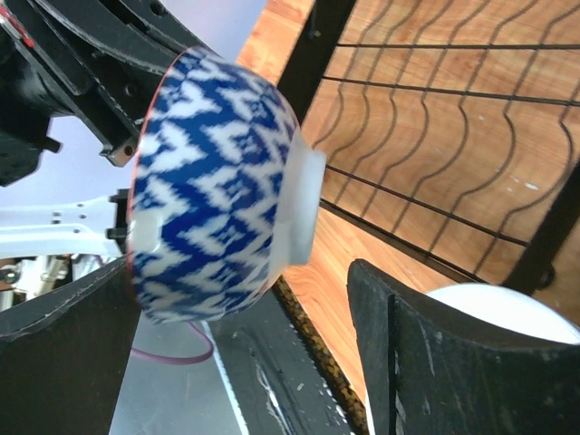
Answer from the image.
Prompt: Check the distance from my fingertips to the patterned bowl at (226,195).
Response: Something like 3.7 cm.

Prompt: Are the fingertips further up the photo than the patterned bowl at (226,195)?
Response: No.

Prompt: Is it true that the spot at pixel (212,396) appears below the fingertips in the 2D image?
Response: Yes.

